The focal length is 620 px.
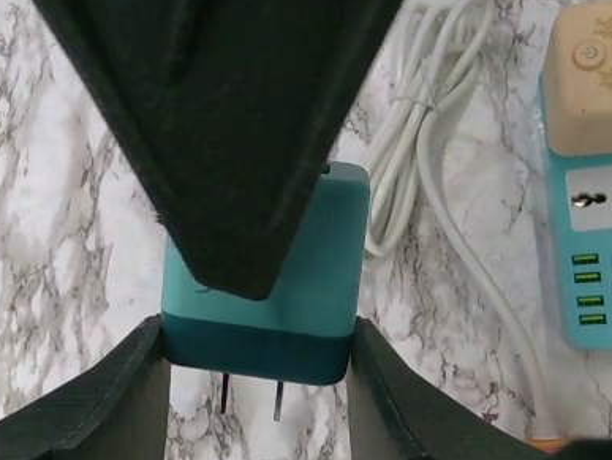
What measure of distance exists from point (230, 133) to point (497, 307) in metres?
0.301

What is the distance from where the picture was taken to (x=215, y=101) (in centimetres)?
7.8

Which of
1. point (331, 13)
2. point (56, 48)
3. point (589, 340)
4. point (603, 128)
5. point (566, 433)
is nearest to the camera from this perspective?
point (331, 13)

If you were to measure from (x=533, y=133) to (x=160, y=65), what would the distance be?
34.2 cm

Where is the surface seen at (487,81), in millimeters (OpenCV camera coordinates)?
(113, -92, 392)

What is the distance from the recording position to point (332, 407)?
0.380m

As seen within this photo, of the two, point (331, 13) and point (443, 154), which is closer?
point (331, 13)

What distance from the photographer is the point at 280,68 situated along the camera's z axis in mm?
73

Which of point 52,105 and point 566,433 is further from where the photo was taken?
point 52,105

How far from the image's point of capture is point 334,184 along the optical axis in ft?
0.395

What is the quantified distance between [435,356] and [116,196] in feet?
0.852

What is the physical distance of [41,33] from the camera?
1.707 feet

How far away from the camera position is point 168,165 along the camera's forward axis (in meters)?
0.084

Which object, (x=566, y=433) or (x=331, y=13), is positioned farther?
(x=566, y=433)

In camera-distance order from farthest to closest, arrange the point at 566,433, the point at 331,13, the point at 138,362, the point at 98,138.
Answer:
the point at 98,138, the point at 566,433, the point at 138,362, the point at 331,13

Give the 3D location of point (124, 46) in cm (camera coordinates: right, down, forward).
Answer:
(-2.1, -2.2, 7.3)

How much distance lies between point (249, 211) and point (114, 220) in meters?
0.396

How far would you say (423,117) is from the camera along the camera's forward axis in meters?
0.371

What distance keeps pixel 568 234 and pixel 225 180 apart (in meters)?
0.287

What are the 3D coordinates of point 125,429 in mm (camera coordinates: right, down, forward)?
(-29, 32, 97)

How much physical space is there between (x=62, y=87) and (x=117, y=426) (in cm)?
46.6

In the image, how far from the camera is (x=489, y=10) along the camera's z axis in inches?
14.98

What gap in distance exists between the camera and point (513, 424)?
34.7cm
